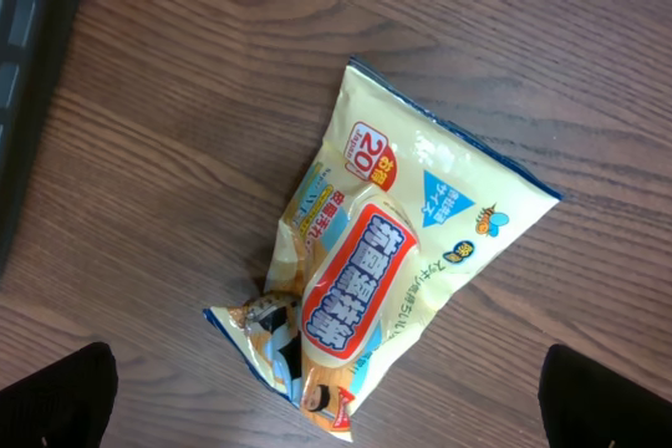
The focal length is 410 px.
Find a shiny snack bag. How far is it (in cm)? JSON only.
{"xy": [412, 205], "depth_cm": 21.5}
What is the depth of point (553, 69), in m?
0.236
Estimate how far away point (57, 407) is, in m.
0.070
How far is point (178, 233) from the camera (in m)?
0.284
